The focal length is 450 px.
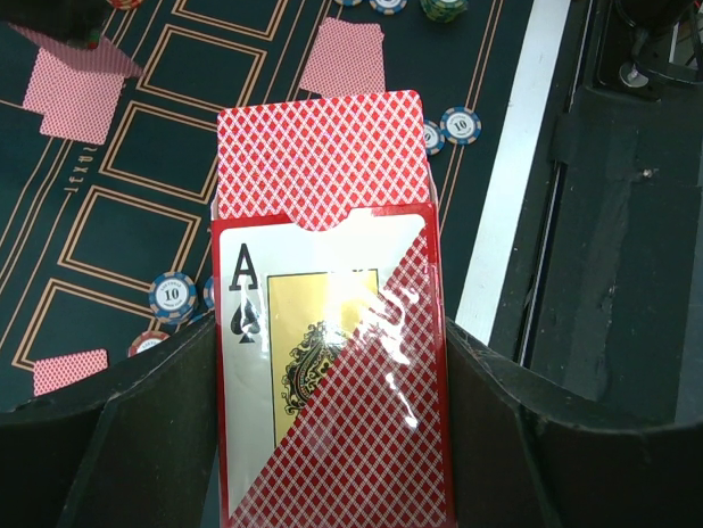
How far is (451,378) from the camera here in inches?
4.52

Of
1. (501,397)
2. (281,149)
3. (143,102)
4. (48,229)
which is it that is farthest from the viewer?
(143,102)

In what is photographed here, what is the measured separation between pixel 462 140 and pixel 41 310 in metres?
0.413

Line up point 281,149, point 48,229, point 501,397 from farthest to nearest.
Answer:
point 48,229
point 281,149
point 501,397

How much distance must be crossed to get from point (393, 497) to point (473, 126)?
0.425 meters

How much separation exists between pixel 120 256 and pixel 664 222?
1.674 feet

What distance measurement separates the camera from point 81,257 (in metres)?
0.395

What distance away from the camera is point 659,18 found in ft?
1.459

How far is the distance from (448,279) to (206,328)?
31.3 cm

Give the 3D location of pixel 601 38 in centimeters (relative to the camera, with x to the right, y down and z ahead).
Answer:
(26.2, -23.6, 46.9)

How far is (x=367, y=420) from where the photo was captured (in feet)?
0.388

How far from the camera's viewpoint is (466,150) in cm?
43.5

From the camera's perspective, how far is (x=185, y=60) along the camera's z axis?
1.456 feet

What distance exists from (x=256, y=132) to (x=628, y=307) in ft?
1.318

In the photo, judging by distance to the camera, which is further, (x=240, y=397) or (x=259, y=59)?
(x=259, y=59)

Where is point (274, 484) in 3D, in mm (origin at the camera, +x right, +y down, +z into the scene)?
(-19, 54, 107)

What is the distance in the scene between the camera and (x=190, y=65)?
44.3cm

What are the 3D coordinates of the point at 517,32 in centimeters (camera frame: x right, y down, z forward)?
(17.3, -24.2, 46.9)

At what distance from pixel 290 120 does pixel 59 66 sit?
432 millimetres

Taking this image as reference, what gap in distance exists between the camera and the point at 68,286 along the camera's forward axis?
38.9cm

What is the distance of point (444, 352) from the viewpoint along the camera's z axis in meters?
0.120

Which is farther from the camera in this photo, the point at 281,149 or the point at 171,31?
the point at 171,31
